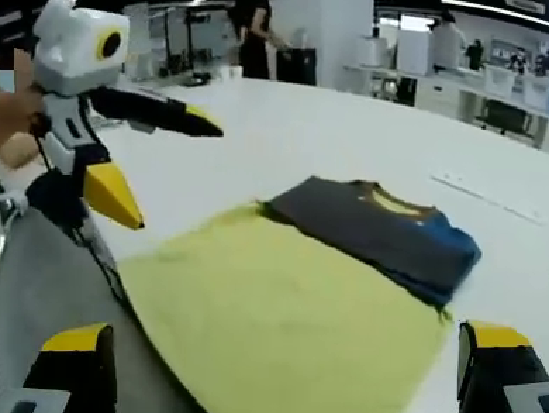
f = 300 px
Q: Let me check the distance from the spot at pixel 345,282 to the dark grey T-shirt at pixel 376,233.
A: Approximately 109 mm.
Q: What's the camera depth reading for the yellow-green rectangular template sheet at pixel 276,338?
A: Approximately 281 mm.
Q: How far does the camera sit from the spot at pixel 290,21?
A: Approximately 2734 mm.
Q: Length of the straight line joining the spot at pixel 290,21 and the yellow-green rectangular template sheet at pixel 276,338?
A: Approximately 3226 mm.
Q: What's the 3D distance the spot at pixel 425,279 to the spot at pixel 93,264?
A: Approximately 455 mm.
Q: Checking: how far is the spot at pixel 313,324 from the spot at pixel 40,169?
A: Approximately 920 mm.
